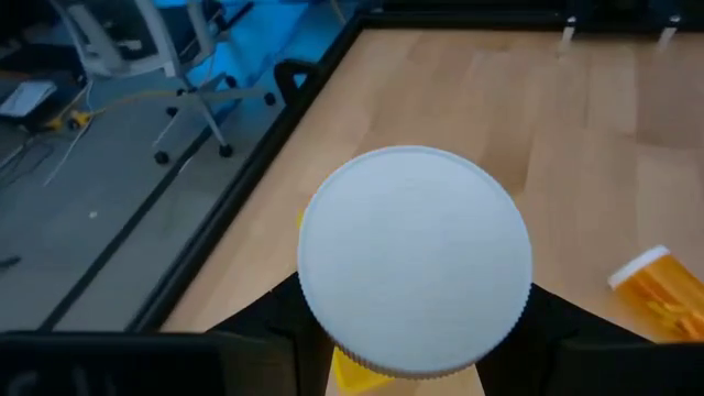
Input: How far away does the cap at [415, 255] sit from the point where this was shot? A rough figure will do.
Output: 7 cm.
Input: Need to know the nearer one: pixel [396, 290] or pixel [230, 73].
Output: Pixel [396, 290].
Input: camera-to-pixel [250, 204] minus camera-to-pixel [278, 271]? A rough figure will do.
Output: 6 cm.
Input: Please estimate how far pixel [396, 290] lies from pixel [250, 204]. A rough figure will do.
Output: 37 cm.
Input: Pixel [147, 165] closer than 100 cm to the lens? Return a boolean.
Output: False
Input: i need the depth for pixel [394, 45]
A rough figure will do.
Output: 55 cm.
Input: How far away does pixel [350, 321] sit from the point where this was shot? A rough figure will do.
Output: 6 cm.
